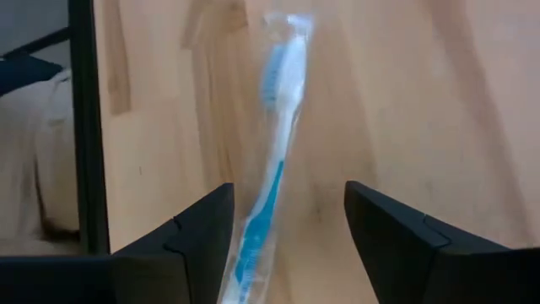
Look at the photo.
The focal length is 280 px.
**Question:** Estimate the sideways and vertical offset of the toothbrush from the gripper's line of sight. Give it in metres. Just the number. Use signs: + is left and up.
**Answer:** (0.00, 0.04)

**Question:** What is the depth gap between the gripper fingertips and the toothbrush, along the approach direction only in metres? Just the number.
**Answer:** 0.04

